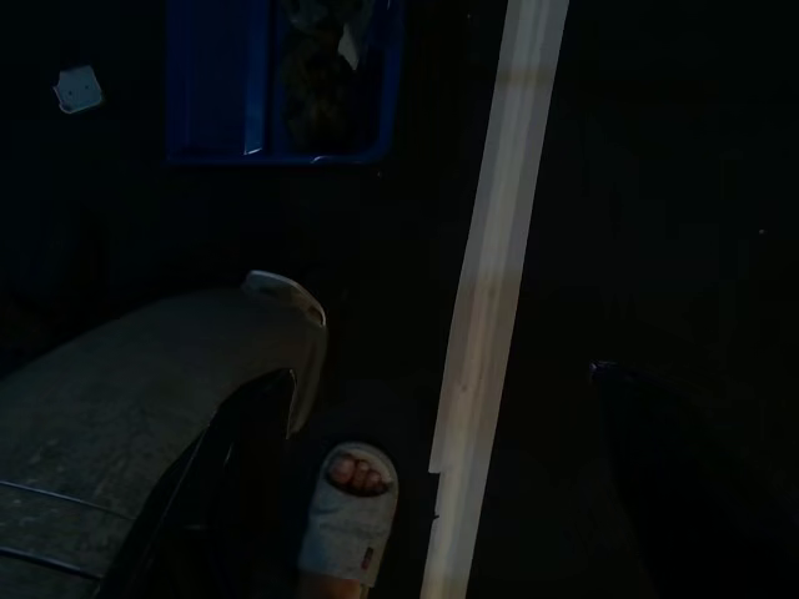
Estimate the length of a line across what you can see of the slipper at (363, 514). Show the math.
Real span: about 9.7 cm
Opposite edges: (312, 501), (391, 522)
Span in pixels = sqrt((391 - 312)^2 + (522 - 501)^2) = 82 px
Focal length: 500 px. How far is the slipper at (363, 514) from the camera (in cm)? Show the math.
Distance from the camera = focal length * real span / span in pixels = 500 * 9.7 / 82 = 59.1 cm
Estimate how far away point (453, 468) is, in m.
0.604
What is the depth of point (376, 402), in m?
0.583
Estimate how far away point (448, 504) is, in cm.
61.0
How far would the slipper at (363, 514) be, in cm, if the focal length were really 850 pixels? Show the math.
Distance from the camera = focal length * real span / span in pixels = 850 * 9.7 / 82 = 100.5 cm
